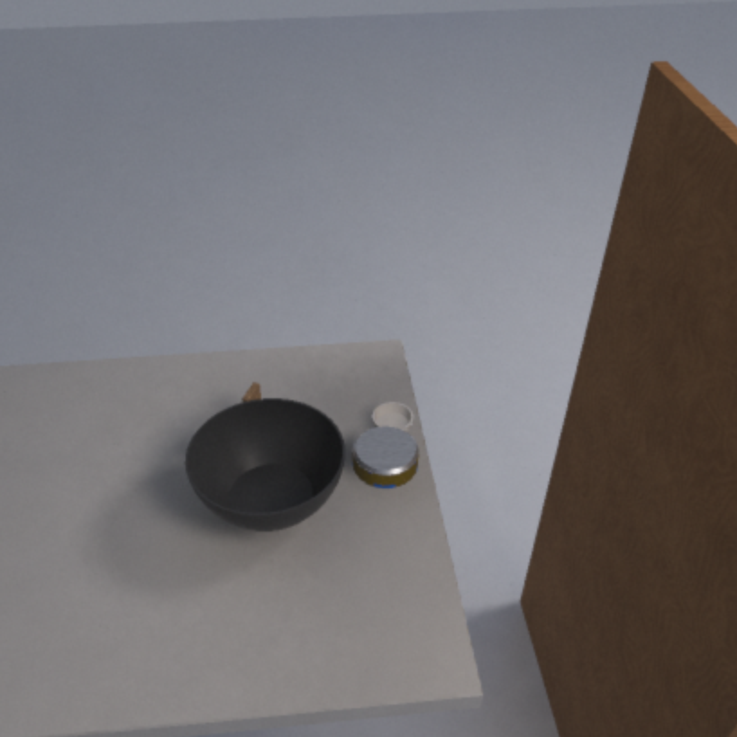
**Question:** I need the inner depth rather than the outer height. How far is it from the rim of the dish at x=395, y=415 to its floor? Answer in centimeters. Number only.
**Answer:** 1.5

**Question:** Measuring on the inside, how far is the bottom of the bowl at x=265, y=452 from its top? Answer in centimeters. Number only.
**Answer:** 7.8

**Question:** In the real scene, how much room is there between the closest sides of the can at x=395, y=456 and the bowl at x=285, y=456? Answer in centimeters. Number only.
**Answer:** 3.1

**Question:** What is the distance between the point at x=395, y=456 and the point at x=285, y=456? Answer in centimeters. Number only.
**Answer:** 14.5

